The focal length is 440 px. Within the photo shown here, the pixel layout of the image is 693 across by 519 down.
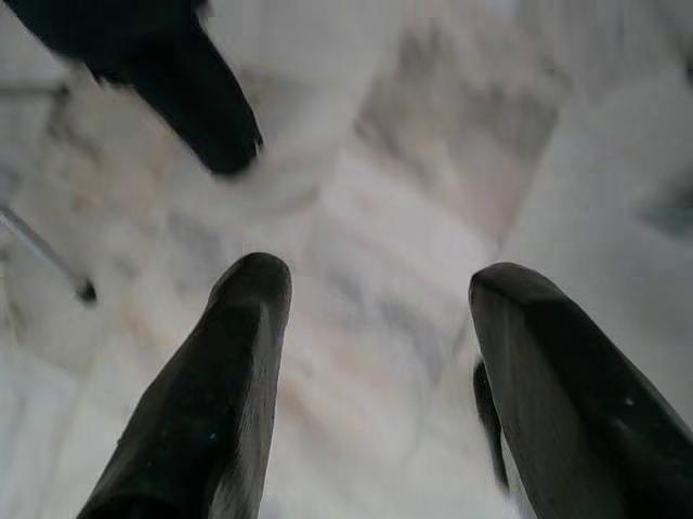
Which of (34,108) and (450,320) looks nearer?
(450,320)

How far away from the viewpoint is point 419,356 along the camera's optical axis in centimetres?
66.1

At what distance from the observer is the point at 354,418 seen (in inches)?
25.92

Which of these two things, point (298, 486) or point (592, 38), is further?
point (592, 38)

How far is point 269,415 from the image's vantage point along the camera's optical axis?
79 mm

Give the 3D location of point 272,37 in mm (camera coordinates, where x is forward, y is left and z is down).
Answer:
(831, 149, -424)

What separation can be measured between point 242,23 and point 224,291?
918 millimetres

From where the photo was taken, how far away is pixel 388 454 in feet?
2.107

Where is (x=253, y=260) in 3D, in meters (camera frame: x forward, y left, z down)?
(0.095, 0.021, 0.000)

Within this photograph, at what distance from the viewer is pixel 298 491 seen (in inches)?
25.71

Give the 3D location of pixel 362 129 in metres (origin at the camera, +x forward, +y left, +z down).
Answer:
(0.761, -0.020, -0.227)

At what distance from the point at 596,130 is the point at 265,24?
24.78 inches

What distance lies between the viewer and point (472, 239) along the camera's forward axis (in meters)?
0.679

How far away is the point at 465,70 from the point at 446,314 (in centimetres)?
42.2

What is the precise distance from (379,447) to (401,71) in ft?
2.043

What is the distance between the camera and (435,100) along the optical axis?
748 millimetres

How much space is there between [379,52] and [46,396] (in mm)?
867

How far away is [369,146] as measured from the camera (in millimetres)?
750

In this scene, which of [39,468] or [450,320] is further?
[39,468]

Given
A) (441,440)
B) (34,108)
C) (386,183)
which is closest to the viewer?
(441,440)

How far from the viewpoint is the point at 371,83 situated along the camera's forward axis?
778 millimetres

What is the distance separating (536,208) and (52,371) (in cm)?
88.7

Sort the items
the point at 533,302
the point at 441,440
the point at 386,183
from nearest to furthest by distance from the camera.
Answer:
the point at 533,302 < the point at 441,440 < the point at 386,183
